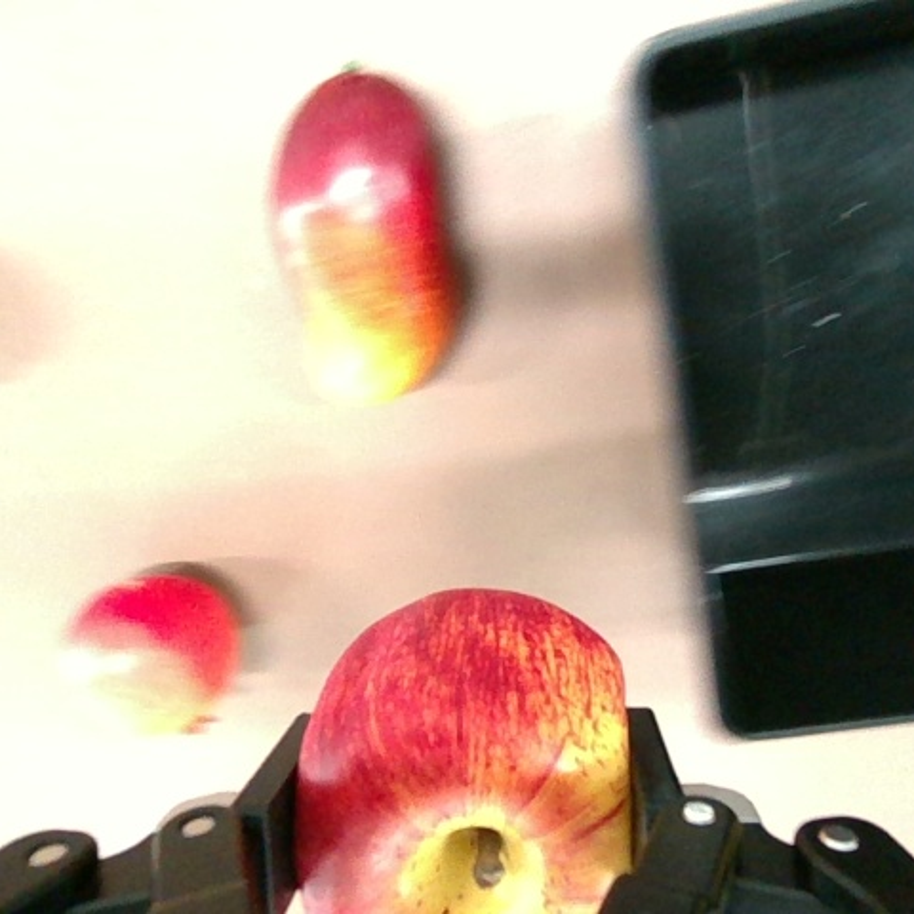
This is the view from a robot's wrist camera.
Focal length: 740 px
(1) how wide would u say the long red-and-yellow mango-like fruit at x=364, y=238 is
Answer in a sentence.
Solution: That'd be about 6.1 cm.
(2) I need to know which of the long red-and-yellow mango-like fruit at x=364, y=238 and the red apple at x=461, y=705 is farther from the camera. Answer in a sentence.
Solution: The long red-and-yellow mango-like fruit is further.
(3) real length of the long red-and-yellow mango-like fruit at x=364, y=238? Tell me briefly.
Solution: Roughly 11.2 cm at its longest.
